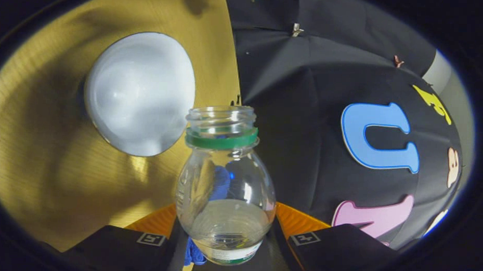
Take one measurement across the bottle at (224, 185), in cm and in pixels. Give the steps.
Real size: about 5.8 cm
Edges: (177, 185), (272, 185)
Size in pixels = 272 - 177 = 95 px
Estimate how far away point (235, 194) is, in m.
0.090
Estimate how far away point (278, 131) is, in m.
0.633
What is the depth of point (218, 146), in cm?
8.4
